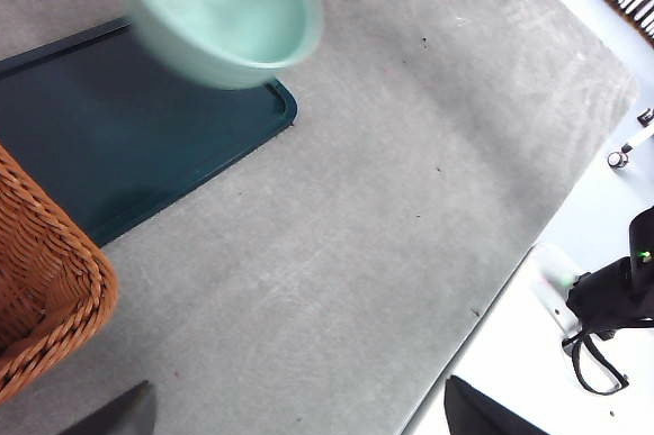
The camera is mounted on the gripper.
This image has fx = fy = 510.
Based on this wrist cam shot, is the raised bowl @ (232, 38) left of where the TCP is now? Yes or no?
yes
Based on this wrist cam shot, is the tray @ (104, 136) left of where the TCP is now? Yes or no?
yes
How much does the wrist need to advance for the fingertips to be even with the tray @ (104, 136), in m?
0.305
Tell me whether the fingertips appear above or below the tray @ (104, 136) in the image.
below
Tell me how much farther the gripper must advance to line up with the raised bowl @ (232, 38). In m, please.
0.322
